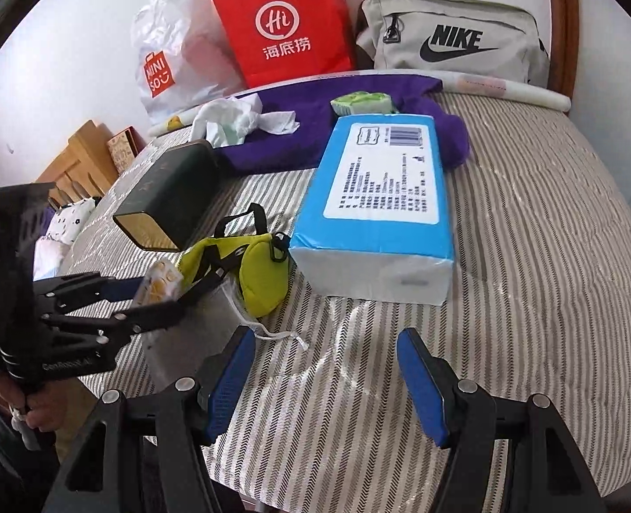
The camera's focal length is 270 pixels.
Q1. Does the gap between the lens and the spot at (456, 277) exceed 10 centimetres?
A1. yep

Q2. The spot at (372, 66) vs the spot at (386, 461), which is nearer the lens?
A2. the spot at (386, 461)

Q3. Need depth of the spot at (145, 366) from the camera. In cm, please. Roughly is fine. Say it as you would aloud.
A3. nineteen centimetres

Q4. Checking: how far is the spot at (162, 102) from my camera right now? In cm, please. Roughly is fine. Say it as you would aloud.
A4. forty-seven centimetres

Q5. How far away does the spot at (259, 51) sit from the point where this was shot? In cm, please. Roughly is fine. Say it as you would aloud.
A5. forty-two centimetres

Q6. Give the depth of the spot at (254, 71) relative to the camera. In cm, please. Roughly is fine. Say it as you would aloud.
A6. forty-six centimetres

Q7. Can you measure the spot at (162, 102) to the spot at (372, 66)? In cm, please. Roughly is fine. Say it as you would aloud.
A7. forty-seven centimetres

